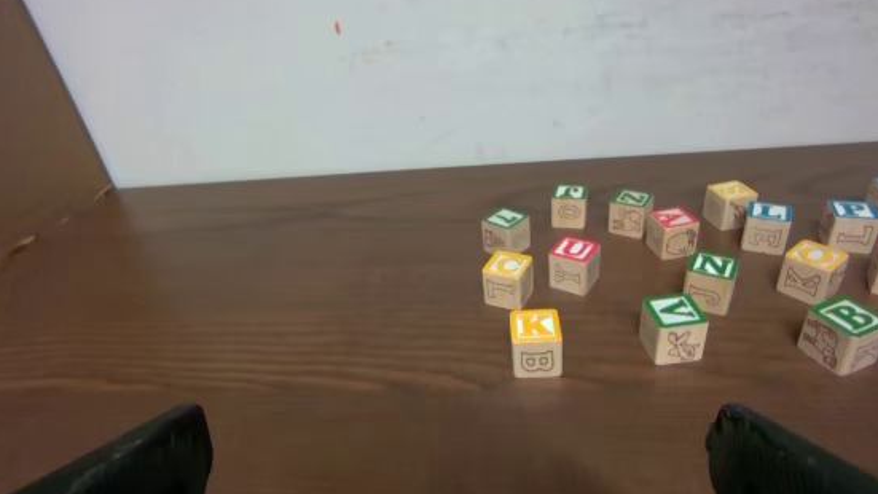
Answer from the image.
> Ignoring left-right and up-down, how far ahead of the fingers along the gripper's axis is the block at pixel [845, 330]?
approximately 16.8cm
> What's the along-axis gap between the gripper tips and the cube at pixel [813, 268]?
approximately 22.9cm
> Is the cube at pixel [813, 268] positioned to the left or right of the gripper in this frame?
right
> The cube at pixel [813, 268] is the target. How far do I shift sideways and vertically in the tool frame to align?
23.7cm to the right, 8.7cm down
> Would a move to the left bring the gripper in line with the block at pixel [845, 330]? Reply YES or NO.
NO
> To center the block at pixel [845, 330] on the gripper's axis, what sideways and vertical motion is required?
21.9cm to the right, 9.4cm down
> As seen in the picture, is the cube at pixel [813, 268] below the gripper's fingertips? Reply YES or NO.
NO
